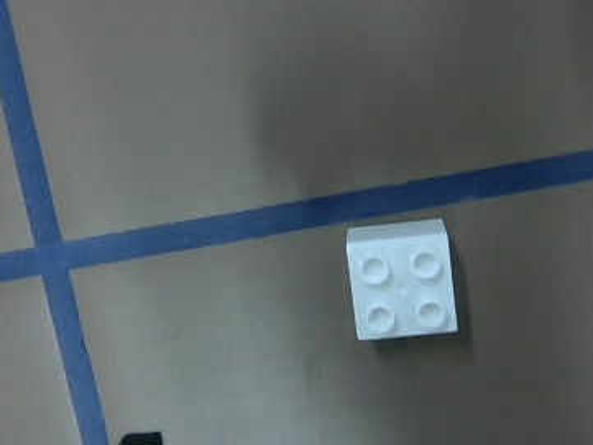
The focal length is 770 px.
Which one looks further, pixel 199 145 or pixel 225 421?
pixel 225 421

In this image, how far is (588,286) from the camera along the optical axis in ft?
0.859

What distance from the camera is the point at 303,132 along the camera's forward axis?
0.262 meters

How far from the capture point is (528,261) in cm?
26.3

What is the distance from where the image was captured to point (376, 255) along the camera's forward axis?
257 mm

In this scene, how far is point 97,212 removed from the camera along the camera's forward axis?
27.9 centimetres

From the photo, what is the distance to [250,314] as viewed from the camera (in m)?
0.282

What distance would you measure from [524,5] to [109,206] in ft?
0.520

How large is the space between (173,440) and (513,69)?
0.604 feet

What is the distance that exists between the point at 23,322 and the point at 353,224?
0.421ft

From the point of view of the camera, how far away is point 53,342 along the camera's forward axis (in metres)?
0.295

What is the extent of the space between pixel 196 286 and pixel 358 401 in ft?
0.238

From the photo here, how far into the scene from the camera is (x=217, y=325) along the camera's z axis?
0.933 ft

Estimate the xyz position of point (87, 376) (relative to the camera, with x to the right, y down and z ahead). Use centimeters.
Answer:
(-7.8, 5.7, 29.7)

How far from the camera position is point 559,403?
27.4cm

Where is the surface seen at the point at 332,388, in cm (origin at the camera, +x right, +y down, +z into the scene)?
(1.3, 6.0, 28.4)

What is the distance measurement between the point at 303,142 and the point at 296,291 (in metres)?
0.054

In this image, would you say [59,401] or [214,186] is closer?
[214,186]

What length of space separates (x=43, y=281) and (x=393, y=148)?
137 millimetres

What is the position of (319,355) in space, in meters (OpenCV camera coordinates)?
(0.008, 0.048, 0.282)

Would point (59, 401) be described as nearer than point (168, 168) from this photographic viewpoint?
No
